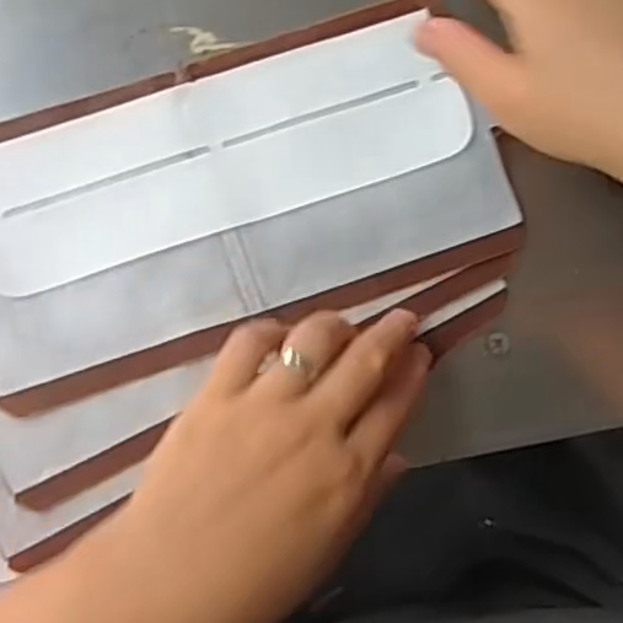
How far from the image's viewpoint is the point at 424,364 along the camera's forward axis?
0.311 m

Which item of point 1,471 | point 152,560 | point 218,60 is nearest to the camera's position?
point 152,560

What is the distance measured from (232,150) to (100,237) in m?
0.066

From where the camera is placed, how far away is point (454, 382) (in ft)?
1.093

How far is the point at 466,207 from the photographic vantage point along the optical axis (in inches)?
13.35

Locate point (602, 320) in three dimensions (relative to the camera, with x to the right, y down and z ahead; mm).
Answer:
(124, 4, 342)

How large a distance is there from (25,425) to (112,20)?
7.15 inches

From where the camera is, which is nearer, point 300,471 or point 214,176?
point 300,471

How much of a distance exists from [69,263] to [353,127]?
13.2 cm

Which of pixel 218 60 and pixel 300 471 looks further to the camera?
pixel 218 60

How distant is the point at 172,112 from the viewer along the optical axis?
34.5cm

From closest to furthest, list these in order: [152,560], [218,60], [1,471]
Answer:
[152,560] → [1,471] → [218,60]

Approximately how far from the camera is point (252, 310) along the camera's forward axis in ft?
1.073

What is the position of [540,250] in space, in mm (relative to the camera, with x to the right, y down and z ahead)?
(98, -26, 344)

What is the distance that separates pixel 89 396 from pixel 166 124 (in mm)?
119

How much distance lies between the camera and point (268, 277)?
0.330 metres

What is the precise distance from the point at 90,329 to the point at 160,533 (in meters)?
0.107

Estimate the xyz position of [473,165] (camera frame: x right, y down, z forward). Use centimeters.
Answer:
(6.9, -6.2, 34.1)

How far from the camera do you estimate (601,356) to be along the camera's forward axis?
1.121ft

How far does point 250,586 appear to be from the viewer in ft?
0.817

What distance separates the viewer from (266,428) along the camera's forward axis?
0.866 feet

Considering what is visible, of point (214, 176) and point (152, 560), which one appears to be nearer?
point (152, 560)

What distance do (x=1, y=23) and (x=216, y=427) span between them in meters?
0.215
